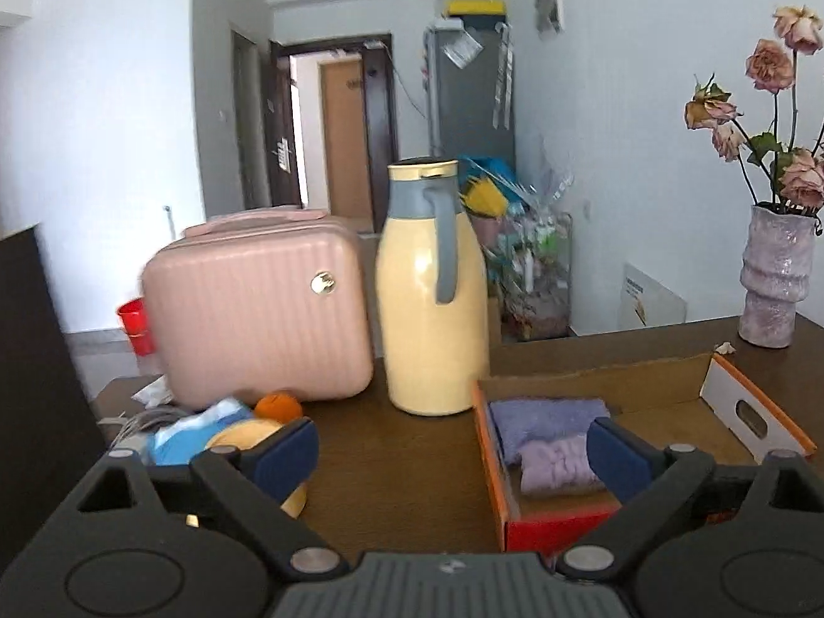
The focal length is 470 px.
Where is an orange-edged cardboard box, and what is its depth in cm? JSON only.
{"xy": [752, 397], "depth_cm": 46.2}
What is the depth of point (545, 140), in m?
2.42
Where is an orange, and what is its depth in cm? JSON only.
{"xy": [279, 406], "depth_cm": 53.7}
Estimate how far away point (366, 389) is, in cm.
65.6
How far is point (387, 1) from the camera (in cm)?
384.5
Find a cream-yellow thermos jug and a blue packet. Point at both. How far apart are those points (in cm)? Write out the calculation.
Cream-yellow thermos jug: pixel (429, 328), depth ≈ 54.8 cm
Blue packet: pixel (188, 438), depth ≈ 44.0 cm
Gap across the image ≈ 28.8 cm
Depth gap = 54.8 − 44.0 = 10.8 cm
Straight-line distance = √(gap across the image² + depth gap²) = √(28.8² + 10.8²) = 30.8 cm
